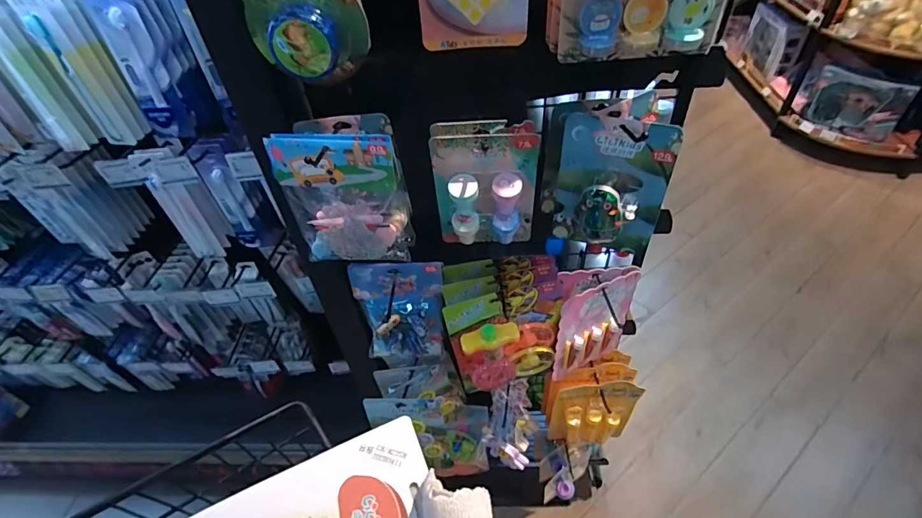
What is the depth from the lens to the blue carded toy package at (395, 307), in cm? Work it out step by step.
Opposite edges: (395, 263), (395, 364)
Actual size parallel to the image plane: about 14.7 cm
Size in the image = 364 - 263 = 101 px
Focal length: about 440 px
Depth = focal length * actual size / size in the image = 440 * 14.7 / 101 = 64.0 cm
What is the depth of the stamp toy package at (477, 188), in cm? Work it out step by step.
Opposite edges: (484, 134), (484, 242)
Actual size parallel to the image plane: about 10.3 cm
Size in the image = 242 - 134 = 108 px
Depth = focal length * actual size / size in the image = 440 * 10.3 / 108 = 42.0 cm
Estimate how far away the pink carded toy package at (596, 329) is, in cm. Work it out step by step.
Opposite edges: (559, 273), (559, 380)
Actual size parallel to the image plane: about 15.5 cm
Size in the image = 380 - 273 = 107 px
Depth = focal length * actual size / size in the image = 440 * 15.5 / 107 = 63.7 cm
